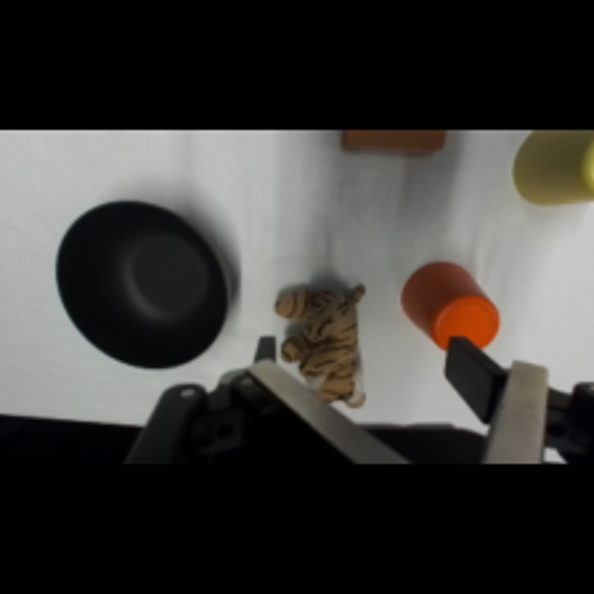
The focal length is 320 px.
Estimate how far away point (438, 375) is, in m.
0.385
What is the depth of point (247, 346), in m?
0.397
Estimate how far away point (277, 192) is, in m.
0.334
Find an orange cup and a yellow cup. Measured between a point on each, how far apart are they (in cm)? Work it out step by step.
Orange cup: pixel (449, 306), depth ≈ 27.2 cm
Yellow cup: pixel (558, 165), depth ≈ 25.5 cm
Difference across the image ≈ 13.7 cm
Depth difference = 27.2 - 25.5 = 1.7 cm
Total distance = √(difference across the image² + depth difference²) = √(13.7² + 1.7²) = 13.8 cm
